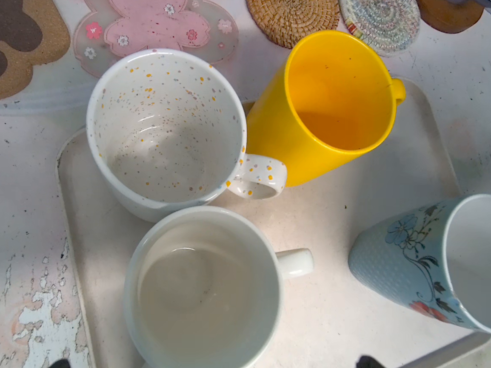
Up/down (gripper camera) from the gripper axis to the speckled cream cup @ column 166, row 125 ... up
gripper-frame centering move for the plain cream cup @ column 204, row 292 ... 8mm left / 85mm down
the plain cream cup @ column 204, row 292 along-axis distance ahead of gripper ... 115mm
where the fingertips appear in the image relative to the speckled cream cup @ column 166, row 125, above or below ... below
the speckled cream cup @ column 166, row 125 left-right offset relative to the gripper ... 41mm left
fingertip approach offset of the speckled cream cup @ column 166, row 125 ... 187mm
